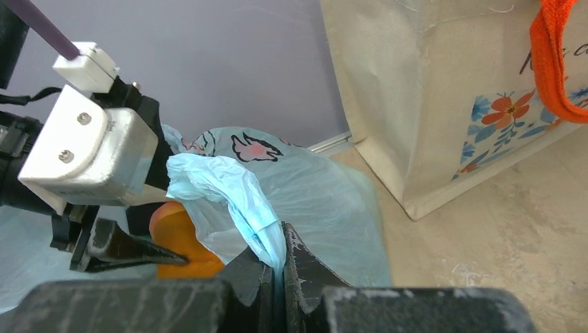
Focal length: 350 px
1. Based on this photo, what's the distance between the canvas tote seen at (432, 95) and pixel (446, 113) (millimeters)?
About 29 mm.
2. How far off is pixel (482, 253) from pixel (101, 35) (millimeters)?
About 456 mm.
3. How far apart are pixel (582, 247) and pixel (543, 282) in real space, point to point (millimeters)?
About 54 mm.
